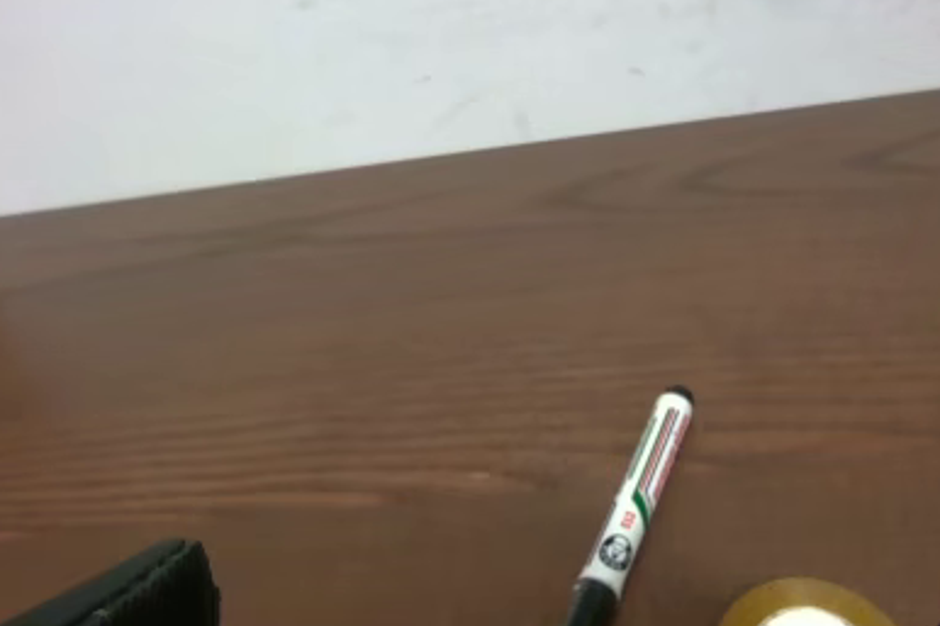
| forward gap from the gripper tips along the approach axis to the tape roll | 3.9 in |
| forward gap from the gripper tips along the approach axis to the black-capped white marker | 4.9 in |
| sideways offset of the black-capped white marker from fingertips | Right by 0.4 in |
| the tape roll side-to-side offset from the fingertips | Right by 2.6 in |
